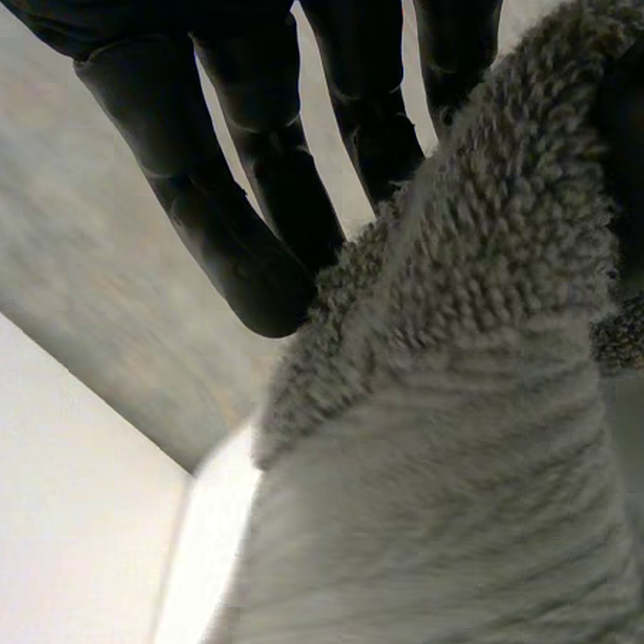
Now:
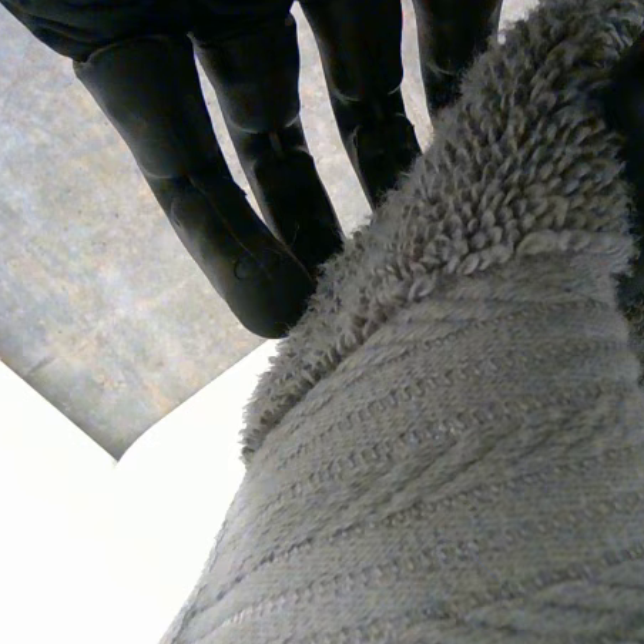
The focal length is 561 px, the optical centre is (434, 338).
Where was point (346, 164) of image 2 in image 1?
hidden
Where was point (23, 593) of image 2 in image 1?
[111, 611]
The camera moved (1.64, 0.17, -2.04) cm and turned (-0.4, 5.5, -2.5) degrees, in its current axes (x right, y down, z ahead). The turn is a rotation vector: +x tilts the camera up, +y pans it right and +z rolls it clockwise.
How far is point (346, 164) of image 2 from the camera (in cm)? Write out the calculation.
In image 1: hidden, so can't triangulate
Estimated depth ~ 69.4 cm
